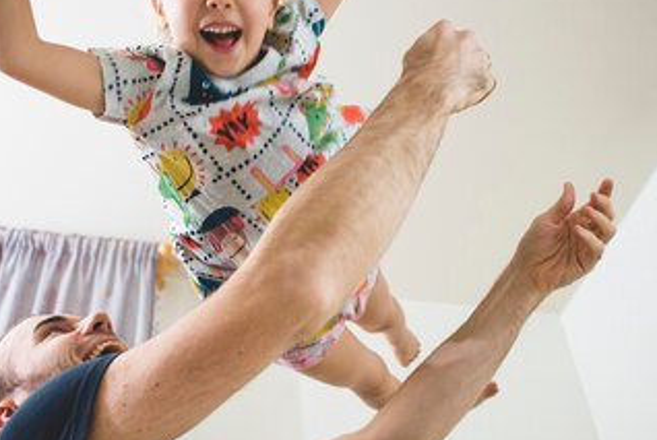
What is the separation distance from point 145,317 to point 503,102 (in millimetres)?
1156

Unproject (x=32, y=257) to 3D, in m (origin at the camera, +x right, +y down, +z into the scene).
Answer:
(-0.90, 0.11, 2.15)

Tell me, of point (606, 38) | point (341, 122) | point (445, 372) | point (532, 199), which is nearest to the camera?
point (445, 372)

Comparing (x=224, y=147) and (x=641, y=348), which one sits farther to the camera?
(x=641, y=348)

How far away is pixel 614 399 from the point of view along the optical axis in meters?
2.26

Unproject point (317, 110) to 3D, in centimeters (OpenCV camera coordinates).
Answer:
(-2, -18, 122)

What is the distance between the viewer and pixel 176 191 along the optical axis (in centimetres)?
117

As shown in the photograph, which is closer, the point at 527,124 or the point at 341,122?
the point at 341,122

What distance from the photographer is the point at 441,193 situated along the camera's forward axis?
217 centimetres

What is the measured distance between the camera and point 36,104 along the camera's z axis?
1841mm

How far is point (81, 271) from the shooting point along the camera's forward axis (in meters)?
2.16

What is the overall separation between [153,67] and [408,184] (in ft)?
1.72

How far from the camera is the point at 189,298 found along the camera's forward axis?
92.4 inches

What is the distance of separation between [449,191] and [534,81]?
1.34ft

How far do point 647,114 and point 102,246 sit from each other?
161 centimetres

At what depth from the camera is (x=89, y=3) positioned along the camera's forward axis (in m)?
1.67

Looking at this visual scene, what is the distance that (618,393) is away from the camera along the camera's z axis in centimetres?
224

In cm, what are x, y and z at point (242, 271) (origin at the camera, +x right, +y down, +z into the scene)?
(-8, 5, 64)

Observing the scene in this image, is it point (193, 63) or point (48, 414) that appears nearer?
point (48, 414)

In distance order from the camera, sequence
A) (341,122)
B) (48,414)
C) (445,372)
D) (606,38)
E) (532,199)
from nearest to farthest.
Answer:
(48,414) → (445,372) → (341,122) → (606,38) → (532,199)

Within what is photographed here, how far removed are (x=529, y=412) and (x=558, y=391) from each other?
0.15m

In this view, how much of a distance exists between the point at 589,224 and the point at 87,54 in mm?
775

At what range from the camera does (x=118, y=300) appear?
210cm
